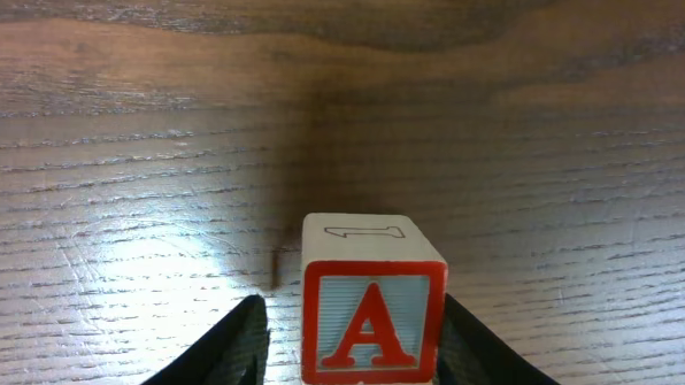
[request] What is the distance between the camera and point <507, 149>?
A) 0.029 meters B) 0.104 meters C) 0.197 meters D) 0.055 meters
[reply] B)
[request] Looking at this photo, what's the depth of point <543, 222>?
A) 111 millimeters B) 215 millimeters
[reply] A)
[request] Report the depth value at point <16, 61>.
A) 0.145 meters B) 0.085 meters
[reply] B)
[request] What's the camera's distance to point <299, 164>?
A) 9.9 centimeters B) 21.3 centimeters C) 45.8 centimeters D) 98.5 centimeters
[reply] A)
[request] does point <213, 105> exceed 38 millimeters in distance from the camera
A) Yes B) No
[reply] A)
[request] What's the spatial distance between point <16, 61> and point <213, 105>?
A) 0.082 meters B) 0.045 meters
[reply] B)
